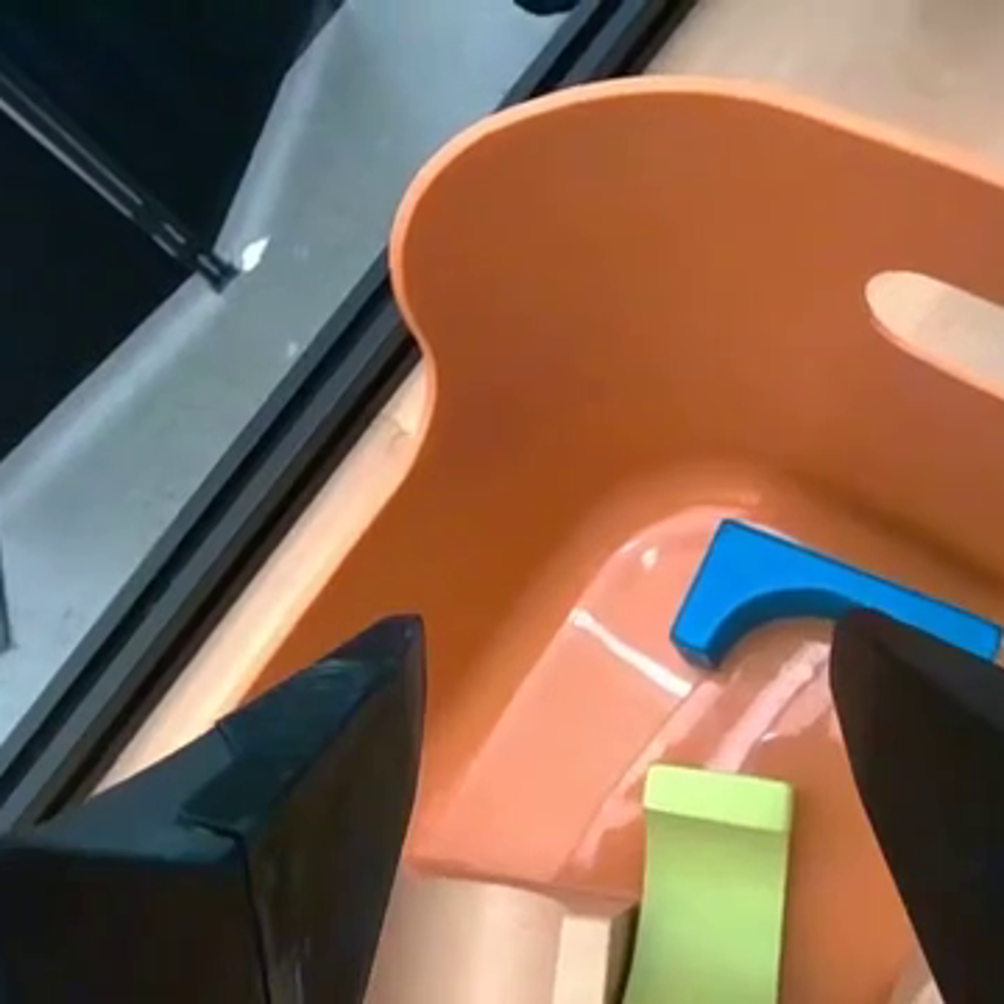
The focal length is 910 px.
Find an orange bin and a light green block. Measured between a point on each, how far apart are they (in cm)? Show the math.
Orange bin: pixel (651, 232), depth ≈ 14.9 cm
Light green block: pixel (718, 812), depth ≈ 17.3 cm
Offset in the image plane ≈ 10.5 cm
Depth offset = 17.3 - 14.9 = 2.4 cm
Straight-line distance = √(offset in the image plane² + depth offset²) = √(10.5² + 2.4²) = 10.8 cm
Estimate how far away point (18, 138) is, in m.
1.067
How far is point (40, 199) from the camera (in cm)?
113.3
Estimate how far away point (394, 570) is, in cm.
18.1
